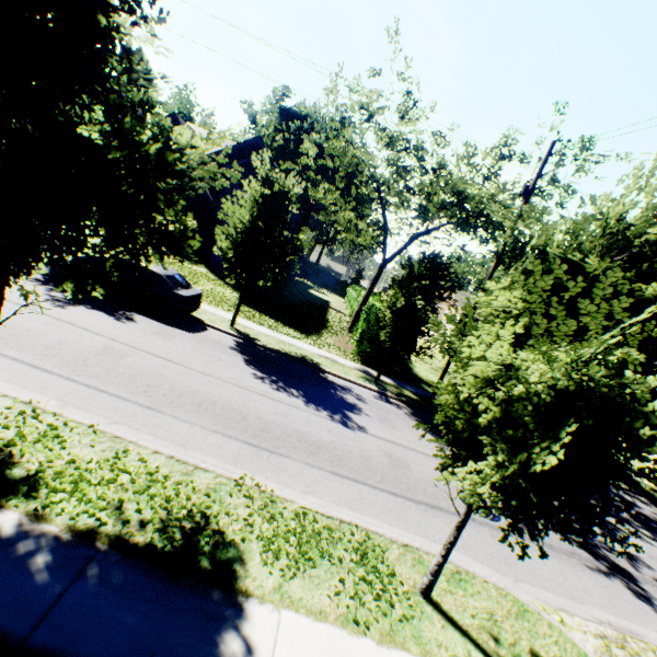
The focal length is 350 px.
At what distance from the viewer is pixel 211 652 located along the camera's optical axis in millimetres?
3463

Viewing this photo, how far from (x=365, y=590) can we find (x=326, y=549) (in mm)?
765

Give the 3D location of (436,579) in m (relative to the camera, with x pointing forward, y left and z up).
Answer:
(5.08, -1.59, -3.71)

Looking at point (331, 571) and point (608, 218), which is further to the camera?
point (331, 571)

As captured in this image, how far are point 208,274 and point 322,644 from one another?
933 inches

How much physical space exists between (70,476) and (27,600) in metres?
1.75

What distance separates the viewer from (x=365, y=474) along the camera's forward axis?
8.09 m

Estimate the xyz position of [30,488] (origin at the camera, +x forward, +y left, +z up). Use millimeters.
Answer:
(4357, 3730, -2012)

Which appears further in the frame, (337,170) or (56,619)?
(337,170)

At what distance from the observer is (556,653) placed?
5.09 meters

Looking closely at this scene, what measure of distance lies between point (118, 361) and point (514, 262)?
212 ft

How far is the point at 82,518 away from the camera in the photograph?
14.1 ft

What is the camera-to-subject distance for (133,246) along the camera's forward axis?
17.3 feet

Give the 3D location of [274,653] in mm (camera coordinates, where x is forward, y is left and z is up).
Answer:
(3668, 576, -3464)

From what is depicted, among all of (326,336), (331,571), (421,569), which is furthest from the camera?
(326,336)

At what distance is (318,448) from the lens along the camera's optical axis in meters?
8.42

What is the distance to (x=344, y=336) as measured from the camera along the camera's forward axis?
891 inches

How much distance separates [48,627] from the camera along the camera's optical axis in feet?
10.4

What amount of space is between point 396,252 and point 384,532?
1922cm

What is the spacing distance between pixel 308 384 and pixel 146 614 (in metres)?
9.10

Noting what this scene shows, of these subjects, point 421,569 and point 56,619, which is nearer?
point 56,619

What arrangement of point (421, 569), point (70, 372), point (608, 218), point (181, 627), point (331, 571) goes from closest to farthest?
1. point (181, 627)
2. point (608, 218)
3. point (331, 571)
4. point (421, 569)
5. point (70, 372)

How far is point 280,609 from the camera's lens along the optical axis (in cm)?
415
